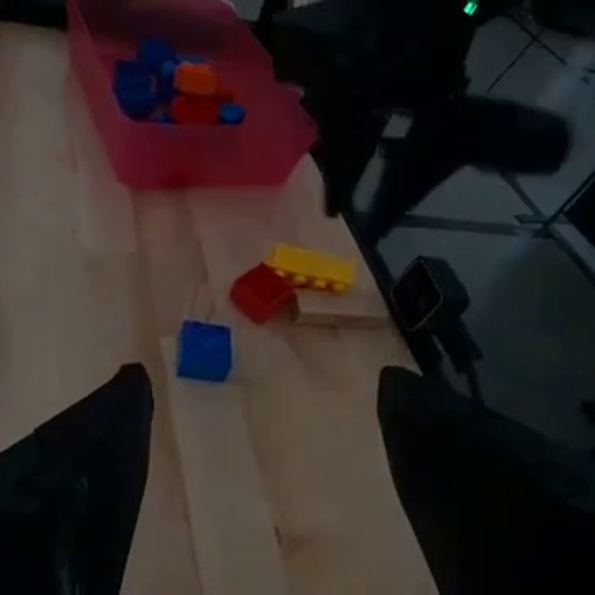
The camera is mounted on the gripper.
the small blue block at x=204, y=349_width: 3.5 centimeters.
